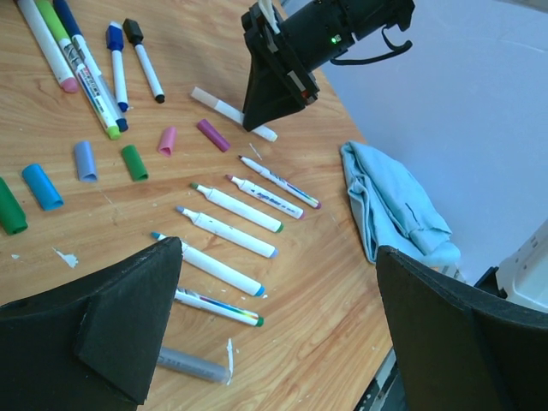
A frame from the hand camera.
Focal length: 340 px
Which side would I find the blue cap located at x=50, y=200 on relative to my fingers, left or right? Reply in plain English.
Measured against the claw, the blue cap located at x=50, y=200 lies left.
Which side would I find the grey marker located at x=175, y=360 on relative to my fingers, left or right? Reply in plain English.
Measured against the claw, the grey marker located at x=175, y=360 lies left.
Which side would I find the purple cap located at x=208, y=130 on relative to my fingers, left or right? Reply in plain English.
Measured against the claw, the purple cap located at x=208, y=130 lies left.
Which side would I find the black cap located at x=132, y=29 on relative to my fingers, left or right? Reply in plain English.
Measured against the claw, the black cap located at x=132, y=29 lies left.
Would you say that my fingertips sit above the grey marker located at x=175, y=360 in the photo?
Yes.
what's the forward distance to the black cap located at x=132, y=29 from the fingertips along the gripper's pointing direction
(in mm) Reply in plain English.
For the fingertips to be even with the black cap located at x=132, y=29, the arm must advance 286 millimetres.
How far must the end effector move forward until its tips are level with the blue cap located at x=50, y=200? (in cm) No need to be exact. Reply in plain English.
The approach depth from the fingertips to the blue cap located at x=50, y=200 is about 6 centimetres.
